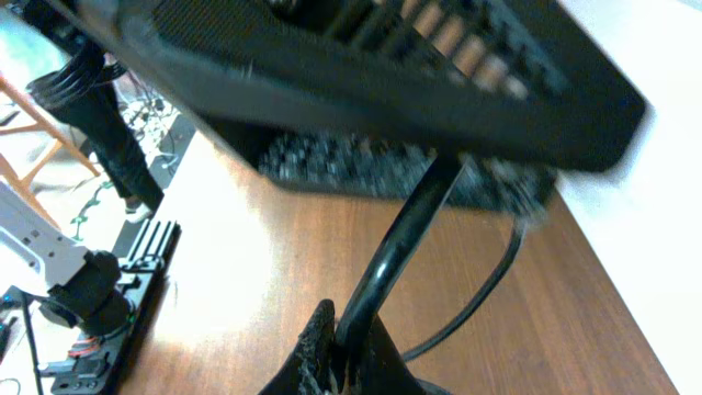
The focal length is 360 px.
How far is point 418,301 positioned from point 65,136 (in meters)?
2.42

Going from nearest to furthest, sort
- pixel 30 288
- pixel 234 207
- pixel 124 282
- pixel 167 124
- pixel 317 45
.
pixel 317 45 → pixel 30 288 → pixel 124 282 → pixel 234 207 → pixel 167 124

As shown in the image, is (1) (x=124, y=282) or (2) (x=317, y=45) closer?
(2) (x=317, y=45)

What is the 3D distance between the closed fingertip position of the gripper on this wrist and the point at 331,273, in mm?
511

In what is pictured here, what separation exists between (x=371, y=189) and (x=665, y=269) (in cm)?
56.8

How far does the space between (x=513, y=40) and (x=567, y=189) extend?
0.73 metres

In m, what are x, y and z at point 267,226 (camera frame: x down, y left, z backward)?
(0.058, 0.152, -0.673)

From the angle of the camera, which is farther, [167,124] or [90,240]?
[167,124]

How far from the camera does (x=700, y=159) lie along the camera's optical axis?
418 millimetres

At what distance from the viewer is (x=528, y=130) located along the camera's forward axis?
0.06m

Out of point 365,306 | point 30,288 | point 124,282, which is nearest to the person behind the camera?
point 365,306

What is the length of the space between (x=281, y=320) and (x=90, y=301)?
9.79 inches

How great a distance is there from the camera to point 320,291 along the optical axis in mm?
576

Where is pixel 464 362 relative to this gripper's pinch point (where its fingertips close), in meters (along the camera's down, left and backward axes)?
(0.197, -0.162, -0.397)

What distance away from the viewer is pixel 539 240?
63.2 cm

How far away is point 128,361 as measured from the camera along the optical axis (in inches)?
19.90

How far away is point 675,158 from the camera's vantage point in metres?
0.45

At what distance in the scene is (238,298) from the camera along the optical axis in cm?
56.9

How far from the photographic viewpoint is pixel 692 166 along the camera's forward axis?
16.77 inches

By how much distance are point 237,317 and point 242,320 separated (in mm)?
11

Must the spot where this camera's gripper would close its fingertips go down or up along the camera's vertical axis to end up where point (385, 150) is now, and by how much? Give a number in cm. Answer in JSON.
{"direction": "up", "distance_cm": 4.7}

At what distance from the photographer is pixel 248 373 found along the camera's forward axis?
489 mm

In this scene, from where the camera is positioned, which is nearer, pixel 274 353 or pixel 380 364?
pixel 380 364

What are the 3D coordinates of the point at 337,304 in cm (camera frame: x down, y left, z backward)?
(17.0, 1.7, -55.7)

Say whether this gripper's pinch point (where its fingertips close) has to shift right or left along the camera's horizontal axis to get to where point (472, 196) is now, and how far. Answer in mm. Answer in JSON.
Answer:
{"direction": "right", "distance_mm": 32}

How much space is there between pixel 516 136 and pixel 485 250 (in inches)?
24.08

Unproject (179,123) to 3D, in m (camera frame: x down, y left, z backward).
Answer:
(-0.472, 1.098, -2.309)
